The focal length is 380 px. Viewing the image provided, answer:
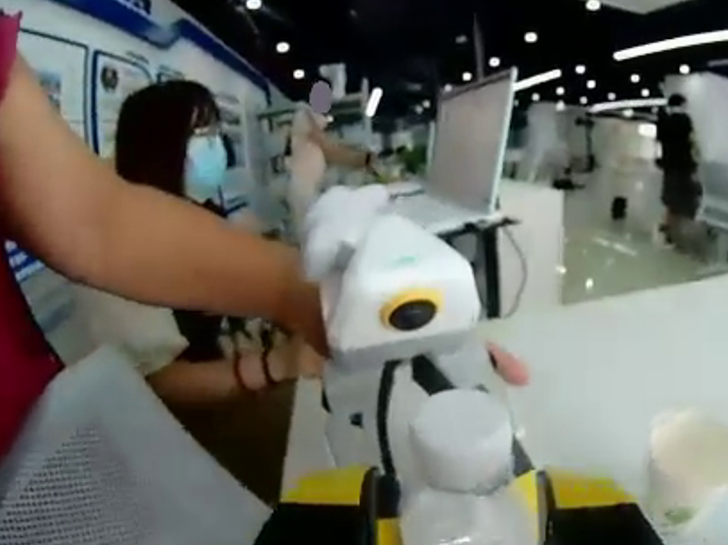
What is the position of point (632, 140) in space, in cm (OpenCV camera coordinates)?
(321.4, -178.0, 368.2)

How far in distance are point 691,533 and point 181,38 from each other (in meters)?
3.524

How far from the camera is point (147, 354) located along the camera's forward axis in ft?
1.595

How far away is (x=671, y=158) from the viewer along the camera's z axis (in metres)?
2.515

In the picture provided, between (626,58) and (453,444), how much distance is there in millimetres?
5686

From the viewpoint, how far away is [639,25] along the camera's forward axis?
2842 mm

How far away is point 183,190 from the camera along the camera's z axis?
1.912 feet

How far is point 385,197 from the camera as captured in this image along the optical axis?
0.195 metres

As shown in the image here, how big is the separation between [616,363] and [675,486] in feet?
0.871

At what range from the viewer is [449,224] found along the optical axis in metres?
0.569

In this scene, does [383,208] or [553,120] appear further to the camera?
[553,120]

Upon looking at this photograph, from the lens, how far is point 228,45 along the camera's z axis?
3.321 meters

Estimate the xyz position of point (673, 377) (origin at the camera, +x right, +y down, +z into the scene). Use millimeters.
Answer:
(345, 117, 313)

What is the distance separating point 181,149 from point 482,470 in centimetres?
64.1

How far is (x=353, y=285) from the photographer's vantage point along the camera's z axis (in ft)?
0.522

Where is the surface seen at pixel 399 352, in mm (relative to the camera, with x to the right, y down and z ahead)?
(18, 40, 188)

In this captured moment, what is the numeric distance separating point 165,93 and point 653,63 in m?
5.455

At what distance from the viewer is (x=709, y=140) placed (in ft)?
6.926

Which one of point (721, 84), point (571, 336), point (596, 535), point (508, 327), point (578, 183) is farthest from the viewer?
point (578, 183)

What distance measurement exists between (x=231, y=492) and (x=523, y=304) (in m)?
1.994

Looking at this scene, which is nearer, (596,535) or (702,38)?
(596,535)

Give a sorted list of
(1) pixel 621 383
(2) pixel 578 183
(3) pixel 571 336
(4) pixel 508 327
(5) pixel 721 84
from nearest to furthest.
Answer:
(1) pixel 621 383, (3) pixel 571 336, (4) pixel 508 327, (5) pixel 721 84, (2) pixel 578 183

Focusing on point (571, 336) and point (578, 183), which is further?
point (578, 183)
